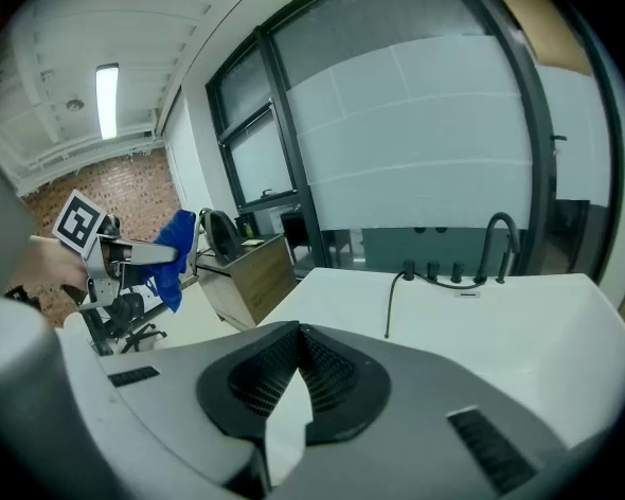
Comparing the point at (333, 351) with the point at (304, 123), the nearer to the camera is the point at (333, 351).
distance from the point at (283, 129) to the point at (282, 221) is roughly 85.0 cm
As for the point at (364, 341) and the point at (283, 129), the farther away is the point at (283, 129).
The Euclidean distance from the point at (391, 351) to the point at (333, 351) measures 2.9 cm.
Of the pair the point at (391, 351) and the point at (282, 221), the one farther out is the point at (282, 221).
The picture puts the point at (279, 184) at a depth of 133.5 cm.
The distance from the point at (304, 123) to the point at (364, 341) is 134.3 cm.
